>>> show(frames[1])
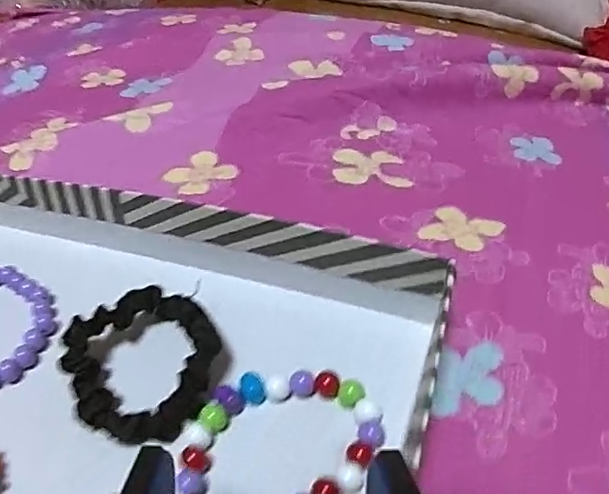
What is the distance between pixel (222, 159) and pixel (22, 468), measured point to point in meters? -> Around 0.209 metres, point to point.
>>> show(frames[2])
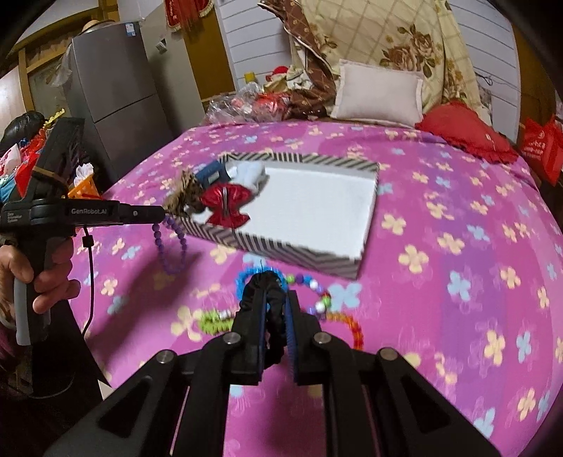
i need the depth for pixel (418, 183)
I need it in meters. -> I'd estimate 0.323 metres.
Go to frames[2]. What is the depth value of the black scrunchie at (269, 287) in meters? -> I'd estimate 0.123 metres.
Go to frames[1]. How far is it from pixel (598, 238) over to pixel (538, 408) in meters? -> That's roughly 0.127 metres.
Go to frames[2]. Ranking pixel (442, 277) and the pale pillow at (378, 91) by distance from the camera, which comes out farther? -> The pale pillow at (378, 91) lies farther out.
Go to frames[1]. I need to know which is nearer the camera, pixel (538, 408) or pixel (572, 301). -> Pixel (538, 408), by the look of it.
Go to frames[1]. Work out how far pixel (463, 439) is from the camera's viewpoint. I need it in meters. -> 0.183 metres or so.
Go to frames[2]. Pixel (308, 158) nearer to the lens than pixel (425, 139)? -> yes
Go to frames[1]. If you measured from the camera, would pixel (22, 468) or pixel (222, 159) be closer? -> Should be pixel (22, 468).
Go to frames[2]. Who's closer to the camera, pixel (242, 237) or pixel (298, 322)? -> Pixel (298, 322) sits closer.
